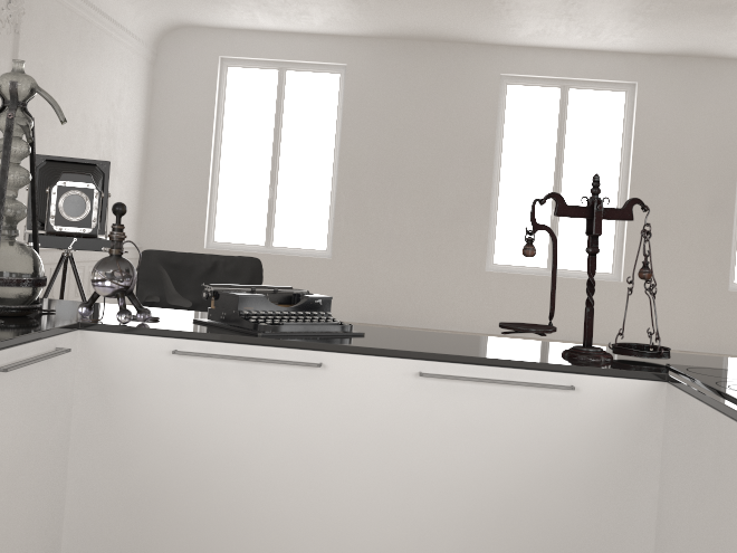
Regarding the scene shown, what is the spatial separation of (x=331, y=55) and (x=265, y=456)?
36.8ft

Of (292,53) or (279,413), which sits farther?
(292,53)

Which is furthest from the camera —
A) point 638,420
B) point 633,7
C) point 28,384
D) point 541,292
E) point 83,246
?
point 541,292

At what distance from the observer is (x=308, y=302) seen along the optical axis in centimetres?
276

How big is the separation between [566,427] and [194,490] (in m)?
0.93

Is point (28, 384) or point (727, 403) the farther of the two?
point (28, 384)

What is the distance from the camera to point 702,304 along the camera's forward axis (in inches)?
513

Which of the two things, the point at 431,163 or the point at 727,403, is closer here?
the point at 727,403

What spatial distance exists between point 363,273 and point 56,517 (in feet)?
35.6

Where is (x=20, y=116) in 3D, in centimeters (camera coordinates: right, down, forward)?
(-88, -40, 245)

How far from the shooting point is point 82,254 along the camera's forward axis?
433 inches

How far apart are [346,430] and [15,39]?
7.46 metres

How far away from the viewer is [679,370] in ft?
8.03

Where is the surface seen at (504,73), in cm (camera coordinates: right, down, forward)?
(180, -270, 1305)

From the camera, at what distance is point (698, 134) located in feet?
42.5

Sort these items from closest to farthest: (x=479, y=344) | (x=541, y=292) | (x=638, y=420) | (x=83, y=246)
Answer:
(x=638, y=420) < (x=479, y=344) < (x=83, y=246) < (x=541, y=292)

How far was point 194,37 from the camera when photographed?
1324 cm

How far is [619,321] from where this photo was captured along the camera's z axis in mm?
13093

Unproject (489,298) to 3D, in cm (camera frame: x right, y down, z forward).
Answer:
(160, 29, 1317)

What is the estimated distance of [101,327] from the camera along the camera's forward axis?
2.48 m

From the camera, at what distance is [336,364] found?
2.45m

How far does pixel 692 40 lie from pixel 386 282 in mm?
4858

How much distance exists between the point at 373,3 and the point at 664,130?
438 cm
